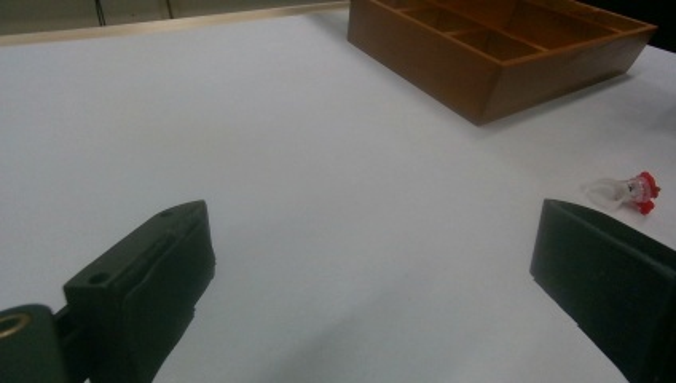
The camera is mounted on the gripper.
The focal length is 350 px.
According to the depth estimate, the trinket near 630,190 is 226mm from the camera.
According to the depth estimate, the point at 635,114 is 326mm from the camera.
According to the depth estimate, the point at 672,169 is 265mm from the camera.
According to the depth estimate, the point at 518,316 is 165mm from the camera.
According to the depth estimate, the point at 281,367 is 139mm from the camera.
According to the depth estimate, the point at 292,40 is 372mm from the camera.
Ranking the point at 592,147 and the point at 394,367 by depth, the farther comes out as the point at 592,147.
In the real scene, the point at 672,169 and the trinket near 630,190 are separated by 78mm, point to point.
